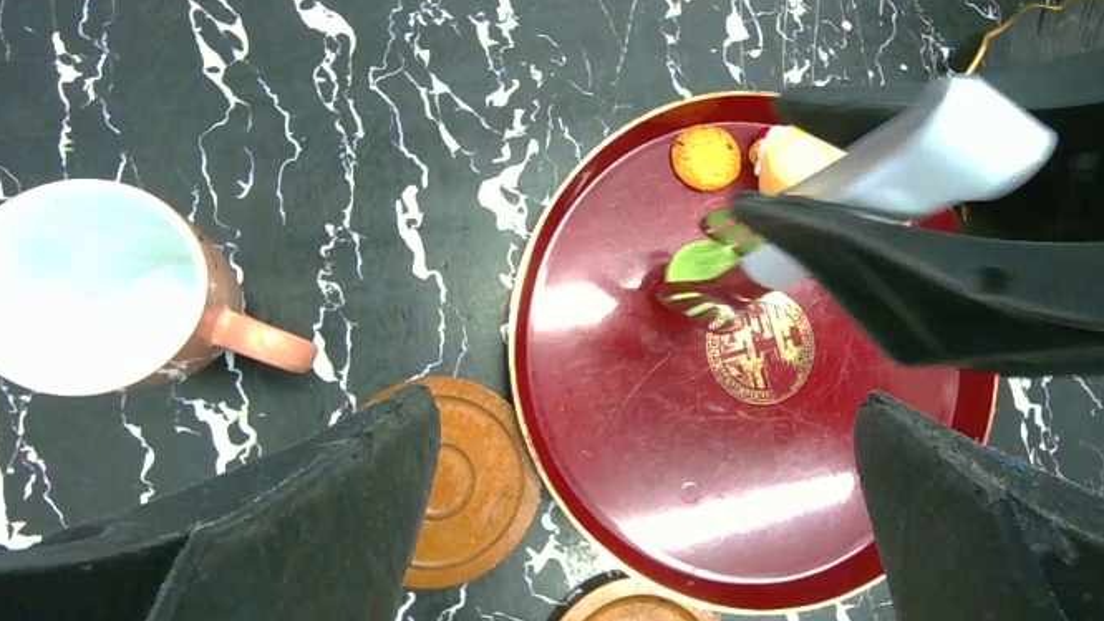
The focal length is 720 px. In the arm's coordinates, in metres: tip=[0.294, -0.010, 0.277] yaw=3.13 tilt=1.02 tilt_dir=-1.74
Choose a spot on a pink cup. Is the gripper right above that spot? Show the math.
Pink cup: at (90, 287)
Spot straight below the gripper: (528, 399)
Offset right in the picture ≈ -0.196 m
Offset up in the picture ≈ 0.047 m
Picture right, in the arm's axes = (cos(yaw), sin(yaw)) = (cos(3.13), sin(3.13)) = (-1.000, 0.012)
Picture up, in the arm's axes = (-sin(yaw), cos(yaw)) = (-0.012, -1.000)
Move = offset right · picture right + offset up · picture up = -0.196 · (-1.000, 0.012) + 0.047 · (-0.012, -1.000) = (0.195, -0.049) m
New position = tip + move = (0.294, -0.010) + (0.195, -0.049) = (0.489, -0.059) m
Length of the move = √(0.195² + (-0.049)²) = 0.201 m
Lined up (within 0.02 m)? 0.201 ≥ 0.02, so no
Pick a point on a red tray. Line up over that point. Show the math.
Red tray: at (811, 487)
Spot straight below the gripper: (528, 399)
Offset right in the picture ≈ 0.172 m
Offset up in the picture ≈ -0.052 m
Picture right, in the arm's axes = (cos(yaw), sin(yaw)) = (cos(3.13), sin(3.13)) = (-1.000, 0.012)
Picture up, in the arm's axes = (-sin(yaw), cos(yaw)) = (-0.012, -1.000)
Move = offset right · picture right + offset up · picture up = 0.172 · (-1.000, 0.012) + (-0.052) · (-0.012, -1.000) = (-0.171, 0.054) m
New position = tip + move = (0.294, -0.010) + (-0.171, 0.054) = (0.123, 0.044) m
Length of the move = √((-0.171)² + 0.054²) = 0.179 m
Already lined up (within 0.02 m)? 0.179 ≥ 0.02, so no
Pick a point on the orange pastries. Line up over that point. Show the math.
Orange pastries: at (705, 158)
Spot straight below the gripper: (528, 399)
Offset right in the picture ≈ 0.101 m
Offset up in the picture ≈ 0.145 m
Picture right, in the arm's axes = (cos(yaw), sin(yaw)) = (cos(3.13), sin(3.13)) = (-1.000, 0.012)
Picture up, in the arm's axes = (-sin(yaw), cos(yaw)) = (-0.012, -1.000)
Move = offset right · picture right + offset up · picture up = 0.101 · (-1.000, 0.012) + 0.145 · (-0.012, -1.000) = (-0.103, -0.144) m
New position = tip + move = (0.294, -0.010) + (-0.103, -0.144) = (0.191, -0.154) m
Length of the move = √((-0.103)² + (-0.144)²) = 0.177 m
Already lined up (within 0.02 m)? 0.177 ≥ 0.02, so no
